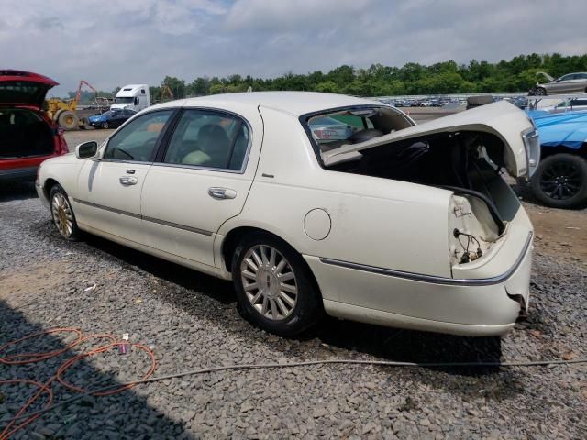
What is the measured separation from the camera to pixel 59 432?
2.46m

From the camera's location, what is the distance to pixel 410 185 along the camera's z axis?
2693 millimetres

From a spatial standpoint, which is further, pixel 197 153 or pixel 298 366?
pixel 197 153

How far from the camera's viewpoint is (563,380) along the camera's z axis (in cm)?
279

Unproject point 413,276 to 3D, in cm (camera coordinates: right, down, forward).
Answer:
(66, 31, 260)

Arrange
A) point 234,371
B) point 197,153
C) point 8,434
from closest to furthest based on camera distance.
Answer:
point 8,434
point 234,371
point 197,153

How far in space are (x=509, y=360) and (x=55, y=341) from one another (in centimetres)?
305

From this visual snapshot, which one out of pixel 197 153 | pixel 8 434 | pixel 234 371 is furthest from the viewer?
pixel 197 153

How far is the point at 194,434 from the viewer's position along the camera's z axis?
7.91 feet

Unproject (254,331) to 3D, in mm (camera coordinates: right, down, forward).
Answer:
(-281, 803, 3420)

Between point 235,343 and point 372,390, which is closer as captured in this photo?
point 372,390

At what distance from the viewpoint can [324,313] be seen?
3188 mm

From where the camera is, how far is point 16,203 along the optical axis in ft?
25.5

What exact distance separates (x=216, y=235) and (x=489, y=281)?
1852 millimetres

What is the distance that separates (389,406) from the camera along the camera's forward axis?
2.58 meters

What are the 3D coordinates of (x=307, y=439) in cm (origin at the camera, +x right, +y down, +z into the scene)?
(7, 109, 236)

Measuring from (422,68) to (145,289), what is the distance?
3217 inches

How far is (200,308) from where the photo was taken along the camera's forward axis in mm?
3783

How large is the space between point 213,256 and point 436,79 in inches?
2734

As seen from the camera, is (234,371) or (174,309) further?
(174,309)

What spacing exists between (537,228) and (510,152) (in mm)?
3548

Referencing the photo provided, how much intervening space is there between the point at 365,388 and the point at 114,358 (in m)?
1.63

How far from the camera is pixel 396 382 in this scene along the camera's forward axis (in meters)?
2.79
